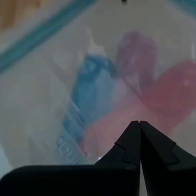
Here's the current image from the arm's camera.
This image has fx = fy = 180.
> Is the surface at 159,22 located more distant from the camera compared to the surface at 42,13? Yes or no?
no
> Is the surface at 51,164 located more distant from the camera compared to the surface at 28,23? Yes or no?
no
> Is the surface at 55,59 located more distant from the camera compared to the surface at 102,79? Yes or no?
yes
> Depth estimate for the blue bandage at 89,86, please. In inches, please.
9.1 inches
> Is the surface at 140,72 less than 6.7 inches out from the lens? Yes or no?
no
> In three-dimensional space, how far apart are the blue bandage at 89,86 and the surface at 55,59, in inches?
2.9 inches
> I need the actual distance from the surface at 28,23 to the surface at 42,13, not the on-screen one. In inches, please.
1.0 inches
